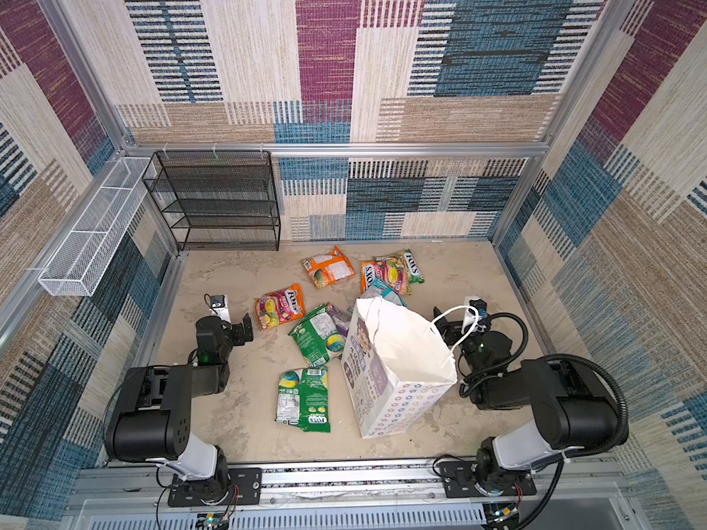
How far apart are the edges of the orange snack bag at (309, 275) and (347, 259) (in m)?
0.14
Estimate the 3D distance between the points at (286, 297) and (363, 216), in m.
0.42
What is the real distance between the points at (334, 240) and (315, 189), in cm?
23.9
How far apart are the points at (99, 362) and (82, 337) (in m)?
0.09
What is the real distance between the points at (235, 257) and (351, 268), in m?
0.42
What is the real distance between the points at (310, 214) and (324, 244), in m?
0.14
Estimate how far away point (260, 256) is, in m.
1.20
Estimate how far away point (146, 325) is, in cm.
107.3
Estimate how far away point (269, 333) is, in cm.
100.2
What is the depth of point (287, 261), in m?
1.19
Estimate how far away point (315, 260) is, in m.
1.13
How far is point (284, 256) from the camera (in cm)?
120.9
